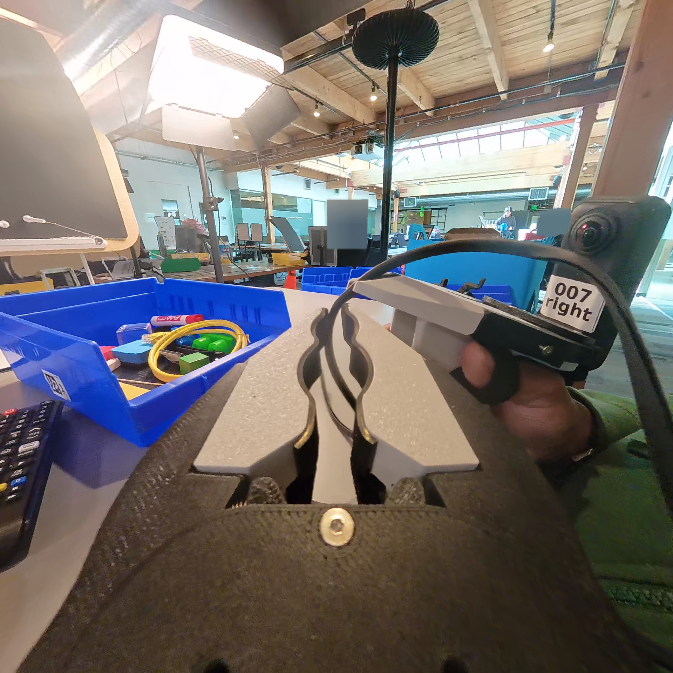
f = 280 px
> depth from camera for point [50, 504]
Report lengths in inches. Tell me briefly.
Maybe 7.6 inches.
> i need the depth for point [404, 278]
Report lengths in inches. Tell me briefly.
Roughly 5.7 inches from the viewpoint.
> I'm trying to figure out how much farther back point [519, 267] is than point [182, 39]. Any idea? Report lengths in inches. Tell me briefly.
Looks like 12.7 inches.
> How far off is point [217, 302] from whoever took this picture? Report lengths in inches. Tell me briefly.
Roughly 16.6 inches.
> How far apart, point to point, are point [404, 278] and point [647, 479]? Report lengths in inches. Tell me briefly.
Estimated: 7.7 inches.
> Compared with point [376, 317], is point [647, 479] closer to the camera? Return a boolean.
true
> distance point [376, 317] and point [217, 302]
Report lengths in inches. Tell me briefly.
That's roughly 12.7 inches.
